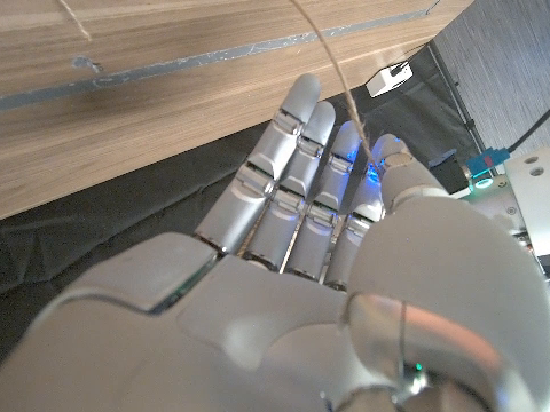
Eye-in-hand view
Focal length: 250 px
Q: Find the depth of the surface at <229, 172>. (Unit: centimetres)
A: 58.6 centimetres
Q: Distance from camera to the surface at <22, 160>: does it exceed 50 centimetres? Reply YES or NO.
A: NO
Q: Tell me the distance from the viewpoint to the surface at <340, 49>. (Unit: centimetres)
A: 49.0 centimetres
